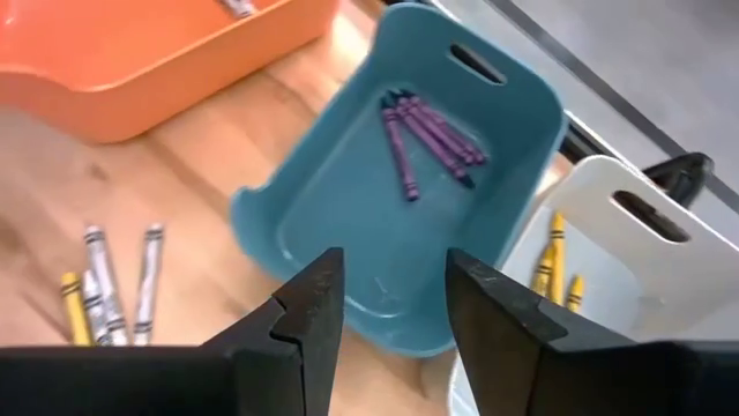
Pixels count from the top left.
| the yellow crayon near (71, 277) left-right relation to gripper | Left |
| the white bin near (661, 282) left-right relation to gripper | Right |
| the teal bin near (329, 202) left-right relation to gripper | Left |
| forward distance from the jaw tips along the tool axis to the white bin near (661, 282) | 14.6 centimeters |
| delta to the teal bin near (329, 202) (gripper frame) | Left 4.0 centimeters; down 4.1 centimeters; forward 17.1 centimeters |
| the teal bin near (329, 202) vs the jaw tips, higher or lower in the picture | Higher |
